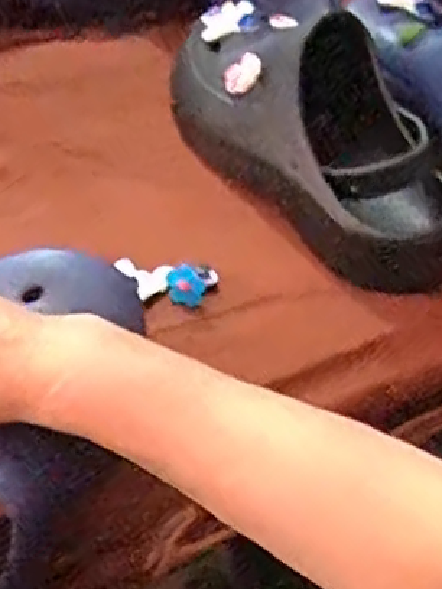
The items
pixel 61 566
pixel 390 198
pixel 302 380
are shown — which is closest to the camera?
pixel 61 566

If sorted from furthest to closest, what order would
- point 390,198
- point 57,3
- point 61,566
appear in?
point 57,3 > point 390,198 > point 61,566

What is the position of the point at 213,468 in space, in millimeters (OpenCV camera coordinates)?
(-3, 70, 335)

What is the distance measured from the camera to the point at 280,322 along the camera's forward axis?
500 mm

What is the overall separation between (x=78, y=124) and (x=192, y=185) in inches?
4.18

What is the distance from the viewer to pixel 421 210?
52.8cm

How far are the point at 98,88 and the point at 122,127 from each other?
0.178 ft

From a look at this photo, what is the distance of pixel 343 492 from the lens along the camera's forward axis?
1.044 ft

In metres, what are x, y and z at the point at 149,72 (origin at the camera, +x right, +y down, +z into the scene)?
(-0.053, -0.168, 0.693)

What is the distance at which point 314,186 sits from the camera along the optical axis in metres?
0.53

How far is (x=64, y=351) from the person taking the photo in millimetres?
350

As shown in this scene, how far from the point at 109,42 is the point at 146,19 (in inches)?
1.83

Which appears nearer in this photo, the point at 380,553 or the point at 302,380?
the point at 380,553

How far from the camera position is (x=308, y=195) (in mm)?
537

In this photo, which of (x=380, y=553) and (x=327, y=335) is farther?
(x=327, y=335)

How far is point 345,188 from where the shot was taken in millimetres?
535

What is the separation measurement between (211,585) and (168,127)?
0.35 m

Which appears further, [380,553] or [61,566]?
[61,566]

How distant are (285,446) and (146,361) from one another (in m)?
0.07

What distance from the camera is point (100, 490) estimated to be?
1.384 feet

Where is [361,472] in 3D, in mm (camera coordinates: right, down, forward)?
(55, 69, 319)

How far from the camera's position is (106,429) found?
0.34 metres

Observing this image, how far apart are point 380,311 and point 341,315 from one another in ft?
0.08
